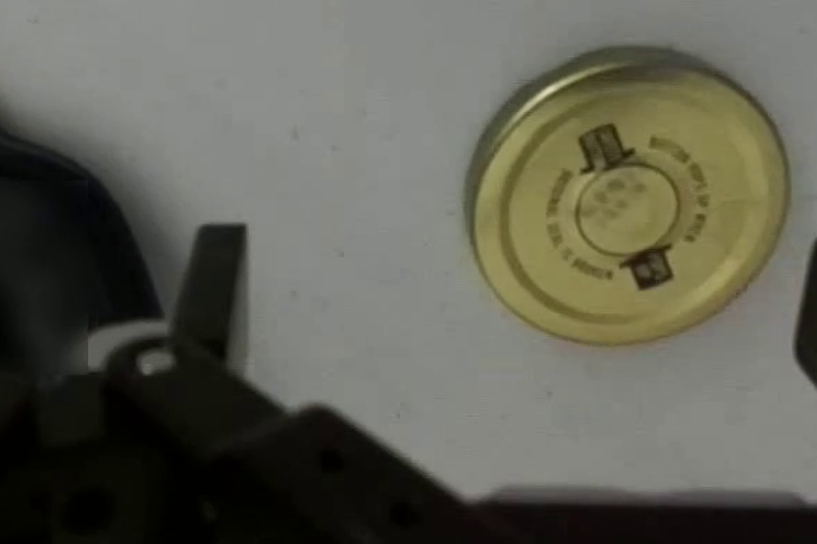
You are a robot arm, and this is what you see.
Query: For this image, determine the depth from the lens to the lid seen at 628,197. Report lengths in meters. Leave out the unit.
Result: 0.220
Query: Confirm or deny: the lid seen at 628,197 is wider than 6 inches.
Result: no
